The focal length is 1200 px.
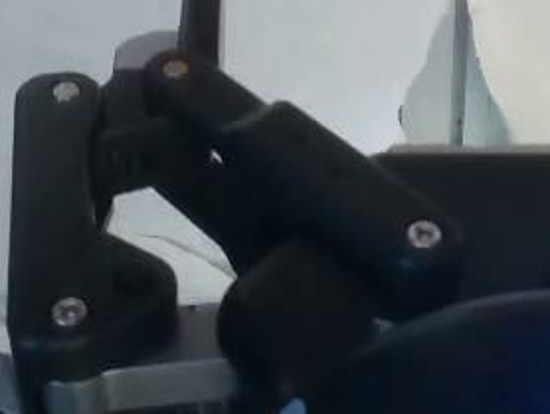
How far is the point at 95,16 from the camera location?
0.710m

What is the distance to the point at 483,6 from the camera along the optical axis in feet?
2.278

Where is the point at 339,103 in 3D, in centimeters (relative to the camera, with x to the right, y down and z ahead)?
(4.1, -6.5, 75.8)

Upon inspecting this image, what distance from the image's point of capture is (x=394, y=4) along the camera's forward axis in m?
0.695

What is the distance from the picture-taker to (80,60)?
0.738 m

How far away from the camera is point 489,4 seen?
27.28 inches

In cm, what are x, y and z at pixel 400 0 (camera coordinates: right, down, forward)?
(7.3, -12.0, 69.4)

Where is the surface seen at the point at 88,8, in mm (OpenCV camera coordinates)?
(-110, -117, 705)

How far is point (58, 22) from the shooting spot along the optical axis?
2.341 ft

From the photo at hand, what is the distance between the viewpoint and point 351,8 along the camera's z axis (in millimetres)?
699

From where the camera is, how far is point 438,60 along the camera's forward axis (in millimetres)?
723

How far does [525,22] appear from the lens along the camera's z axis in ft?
2.306
